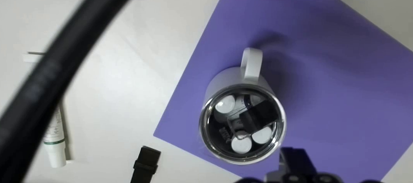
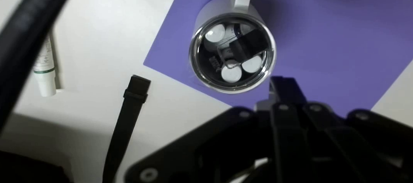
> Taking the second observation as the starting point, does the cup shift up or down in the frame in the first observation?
down
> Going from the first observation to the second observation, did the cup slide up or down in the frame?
up
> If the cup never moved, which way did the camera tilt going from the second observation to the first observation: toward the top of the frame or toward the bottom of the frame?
toward the top of the frame
